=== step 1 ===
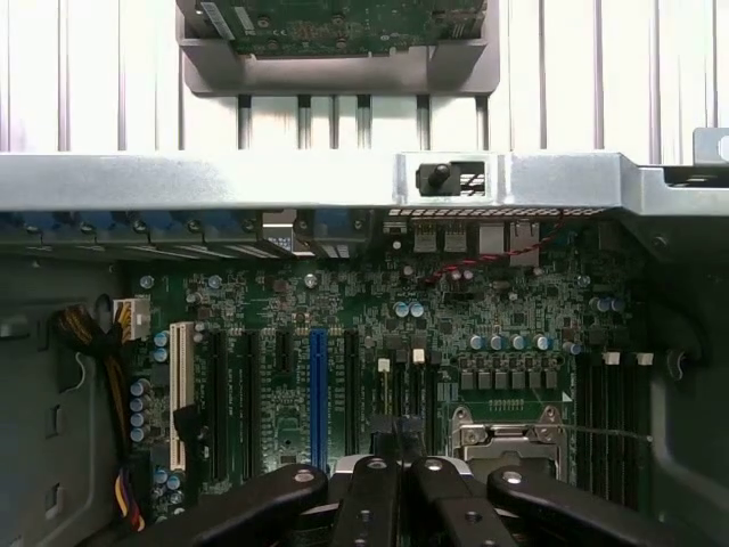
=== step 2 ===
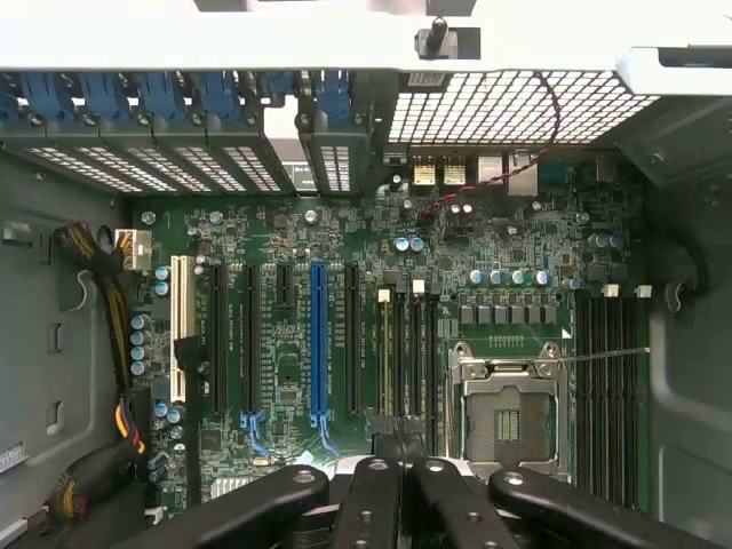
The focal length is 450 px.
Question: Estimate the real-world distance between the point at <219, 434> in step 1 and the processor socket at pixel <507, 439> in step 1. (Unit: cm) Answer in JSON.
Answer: {"value_cm": 17.8}

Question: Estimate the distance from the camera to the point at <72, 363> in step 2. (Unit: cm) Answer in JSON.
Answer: {"value_cm": 23.2}

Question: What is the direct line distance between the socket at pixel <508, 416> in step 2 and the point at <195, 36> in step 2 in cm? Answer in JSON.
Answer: {"value_cm": 25.6}

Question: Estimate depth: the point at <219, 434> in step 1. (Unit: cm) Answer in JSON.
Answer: {"value_cm": 27.5}

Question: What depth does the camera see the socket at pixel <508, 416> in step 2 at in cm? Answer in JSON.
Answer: {"value_cm": 27.9}

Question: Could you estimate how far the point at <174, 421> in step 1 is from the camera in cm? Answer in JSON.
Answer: {"value_cm": 25.3}

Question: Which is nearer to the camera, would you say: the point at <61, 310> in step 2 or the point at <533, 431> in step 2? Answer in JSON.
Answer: {"value": "point at <61, 310> in step 2"}

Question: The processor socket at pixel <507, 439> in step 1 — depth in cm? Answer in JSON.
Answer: {"value_cm": 27.6}

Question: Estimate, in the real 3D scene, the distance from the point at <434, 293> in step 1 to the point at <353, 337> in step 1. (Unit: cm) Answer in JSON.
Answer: {"value_cm": 5.8}

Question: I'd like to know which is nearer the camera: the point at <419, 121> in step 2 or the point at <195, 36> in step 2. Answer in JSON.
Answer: {"value": "point at <195, 36> in step 2"}

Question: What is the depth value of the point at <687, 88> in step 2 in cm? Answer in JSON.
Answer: {"value_cm": 15.0}

